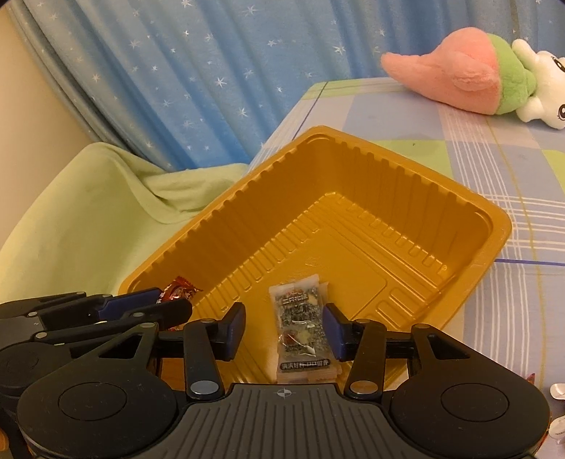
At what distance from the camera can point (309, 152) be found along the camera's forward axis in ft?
0.90

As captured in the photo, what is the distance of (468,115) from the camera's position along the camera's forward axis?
0.31m

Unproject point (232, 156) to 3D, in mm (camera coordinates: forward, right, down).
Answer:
(981, -186, -273)

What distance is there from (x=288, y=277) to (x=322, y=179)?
0.11 meters

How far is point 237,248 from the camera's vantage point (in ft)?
0.89

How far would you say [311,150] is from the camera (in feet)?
0.89

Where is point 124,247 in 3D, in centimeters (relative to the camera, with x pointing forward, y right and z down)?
(96.7, -64.1, 6.4)

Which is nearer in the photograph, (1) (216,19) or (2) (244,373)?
(2) (244,373)

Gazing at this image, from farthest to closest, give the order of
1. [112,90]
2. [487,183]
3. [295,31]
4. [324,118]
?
[112,90] > [295,31] > [324,118] > [487,183]

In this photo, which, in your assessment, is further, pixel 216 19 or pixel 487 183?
pixel 216 19

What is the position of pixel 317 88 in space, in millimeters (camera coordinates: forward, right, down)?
(535, 75, -308)

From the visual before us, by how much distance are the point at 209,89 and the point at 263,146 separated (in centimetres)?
43.4

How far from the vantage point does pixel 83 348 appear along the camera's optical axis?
0.302 ft

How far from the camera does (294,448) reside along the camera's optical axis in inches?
1.49

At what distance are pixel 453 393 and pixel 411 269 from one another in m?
0.18

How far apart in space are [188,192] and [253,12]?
0.63 m

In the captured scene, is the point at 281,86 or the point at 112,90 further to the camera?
the point at 112,90

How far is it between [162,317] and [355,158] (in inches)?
8.18

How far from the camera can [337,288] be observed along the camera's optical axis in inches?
8.87

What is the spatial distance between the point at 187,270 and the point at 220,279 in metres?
0.04

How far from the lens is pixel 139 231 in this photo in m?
1.02

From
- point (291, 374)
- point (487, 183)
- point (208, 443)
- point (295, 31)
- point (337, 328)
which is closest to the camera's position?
point (208, 443)

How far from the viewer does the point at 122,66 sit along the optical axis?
0.68m
